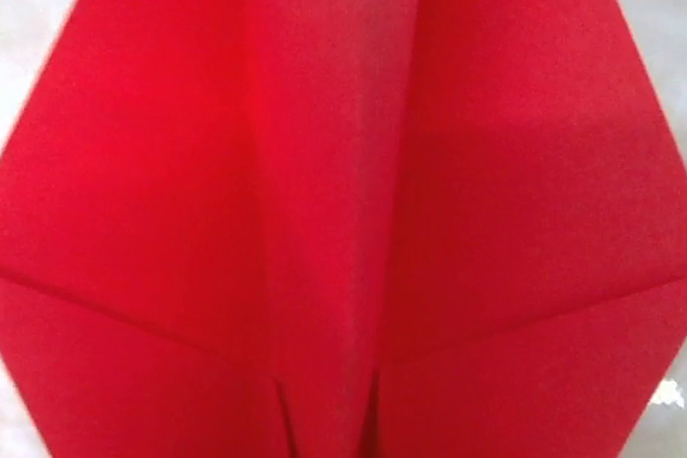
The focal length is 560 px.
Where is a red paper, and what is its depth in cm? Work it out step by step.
Position in the image: (313, 171)
Opposite edges: (36, 88), (648, 394)
Size in pixels = √((648 - 36)² + (394 - 88)²) = 684 px
True size ≈ 12.0 cm
Distance from the camera = focal length × true size / size in pixels = 560 × 12.0 / 684 = 9.8 cm
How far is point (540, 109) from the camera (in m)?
0.097
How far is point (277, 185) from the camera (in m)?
0.098
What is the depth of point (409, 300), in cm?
9.6
